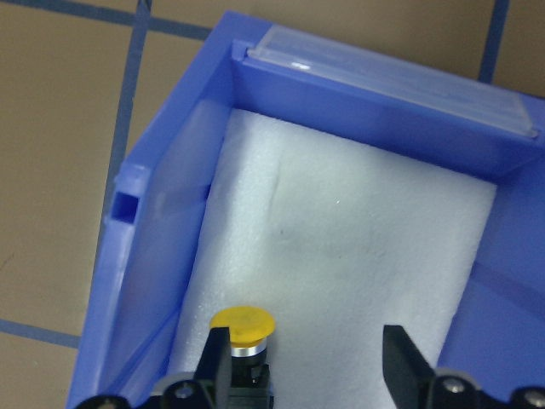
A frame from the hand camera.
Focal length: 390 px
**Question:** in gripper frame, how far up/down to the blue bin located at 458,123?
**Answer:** The gripper should go 0.095 m up.

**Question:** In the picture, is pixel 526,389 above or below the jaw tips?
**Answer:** In the picture, pixel 526,389 is below the jaw tips.

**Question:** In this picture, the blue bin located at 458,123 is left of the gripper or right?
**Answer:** That's right.

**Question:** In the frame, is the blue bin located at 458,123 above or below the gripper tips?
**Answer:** The blue bin located at 458,123 appears above the gripper tips in the frame.

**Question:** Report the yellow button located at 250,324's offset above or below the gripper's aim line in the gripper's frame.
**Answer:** Move 0.021 m down.

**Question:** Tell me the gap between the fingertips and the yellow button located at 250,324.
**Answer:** Something like 0.079 m.

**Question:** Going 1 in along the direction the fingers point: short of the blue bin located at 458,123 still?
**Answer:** Yes

